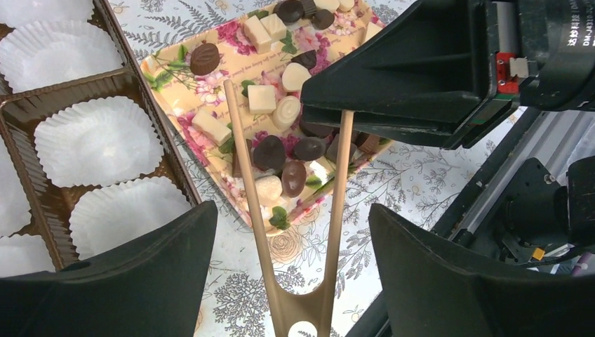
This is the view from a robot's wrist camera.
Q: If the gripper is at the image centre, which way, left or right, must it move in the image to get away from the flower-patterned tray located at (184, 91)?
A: Right
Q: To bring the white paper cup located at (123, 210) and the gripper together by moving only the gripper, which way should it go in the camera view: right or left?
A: Left
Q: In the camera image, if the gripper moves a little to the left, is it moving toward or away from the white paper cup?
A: Toward
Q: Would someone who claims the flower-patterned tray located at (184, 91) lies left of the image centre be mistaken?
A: No
